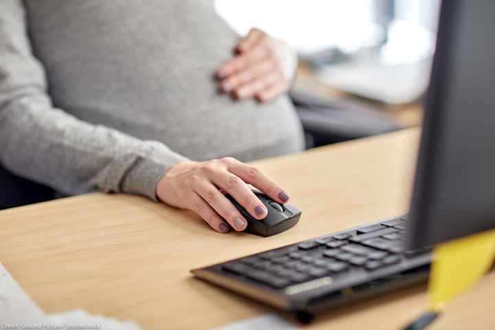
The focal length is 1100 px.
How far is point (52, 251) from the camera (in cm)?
134.2
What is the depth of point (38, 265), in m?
1.303
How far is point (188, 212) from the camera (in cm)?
146.7
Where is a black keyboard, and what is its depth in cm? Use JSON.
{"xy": [326, 267], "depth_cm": 118.4}
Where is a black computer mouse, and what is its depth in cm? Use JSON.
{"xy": [273, 218], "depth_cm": 137.0}
